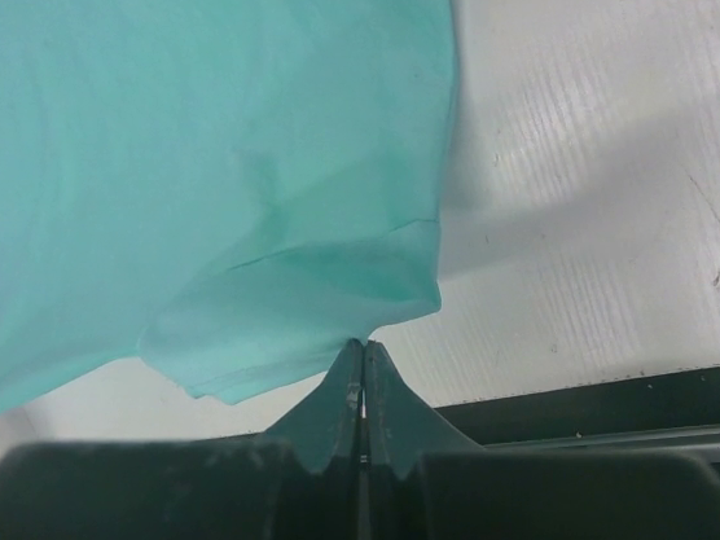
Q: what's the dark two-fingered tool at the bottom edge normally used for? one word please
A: gripping
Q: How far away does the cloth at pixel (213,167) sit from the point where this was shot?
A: Approx. 319 millimetres
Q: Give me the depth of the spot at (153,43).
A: Approx. 312 millimetres
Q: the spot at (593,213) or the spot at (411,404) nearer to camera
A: The spot at (411,404)
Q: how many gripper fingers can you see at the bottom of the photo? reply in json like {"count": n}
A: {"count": 2}
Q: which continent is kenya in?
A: kenya is in africa.
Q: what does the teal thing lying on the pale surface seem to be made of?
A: it looks like it's made of soft fabric.
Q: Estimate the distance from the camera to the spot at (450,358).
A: Approx. 289 millimetres
